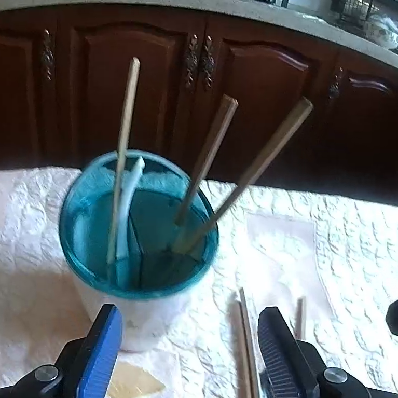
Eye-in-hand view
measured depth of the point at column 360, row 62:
844 mm
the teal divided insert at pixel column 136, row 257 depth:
258 mm
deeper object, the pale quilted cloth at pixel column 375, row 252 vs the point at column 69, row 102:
the point at column 69, row 102
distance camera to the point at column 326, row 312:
337 mm
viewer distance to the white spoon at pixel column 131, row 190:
259 mm
